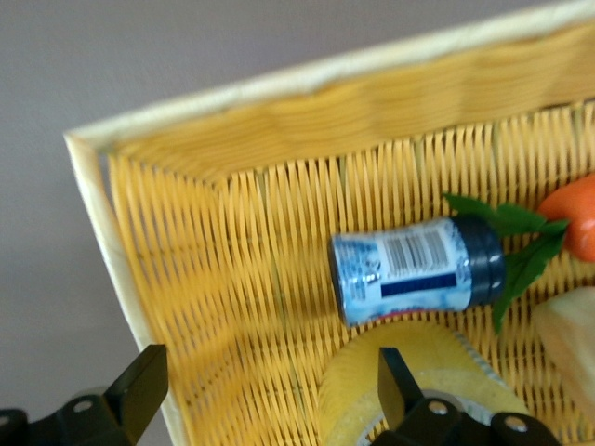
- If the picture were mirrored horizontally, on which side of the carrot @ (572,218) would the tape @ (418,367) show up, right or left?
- right
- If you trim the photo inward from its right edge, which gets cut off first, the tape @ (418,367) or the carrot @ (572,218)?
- the carrot
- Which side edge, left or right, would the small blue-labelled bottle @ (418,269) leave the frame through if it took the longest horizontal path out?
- left
